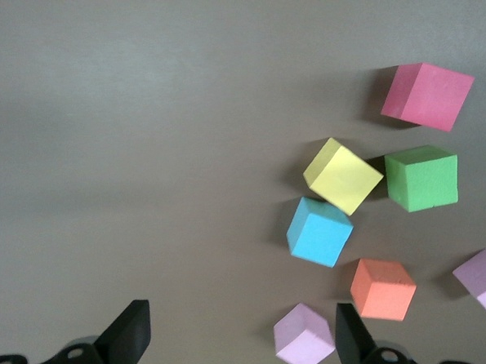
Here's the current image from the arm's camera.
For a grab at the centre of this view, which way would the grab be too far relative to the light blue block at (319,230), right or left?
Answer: left
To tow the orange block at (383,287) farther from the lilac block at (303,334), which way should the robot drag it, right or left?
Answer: right
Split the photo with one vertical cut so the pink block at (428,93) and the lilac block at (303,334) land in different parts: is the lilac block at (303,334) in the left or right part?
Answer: left
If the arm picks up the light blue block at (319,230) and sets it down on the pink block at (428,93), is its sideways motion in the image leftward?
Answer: no
